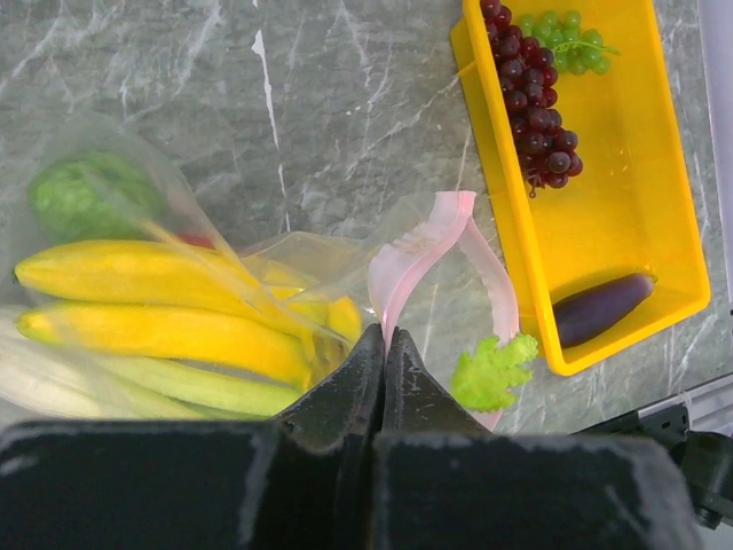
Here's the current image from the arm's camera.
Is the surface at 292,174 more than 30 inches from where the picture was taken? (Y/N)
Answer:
N
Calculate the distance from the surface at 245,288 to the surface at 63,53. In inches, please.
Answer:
About 9.3 inches apart.
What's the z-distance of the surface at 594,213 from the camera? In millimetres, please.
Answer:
It's 556 millimetres away.
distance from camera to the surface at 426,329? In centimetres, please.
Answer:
About 47.6 centimetres.
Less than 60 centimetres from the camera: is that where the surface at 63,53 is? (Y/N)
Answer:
Y
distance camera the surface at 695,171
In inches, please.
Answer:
The surface at 695,171 sits about 24.7 inches away.
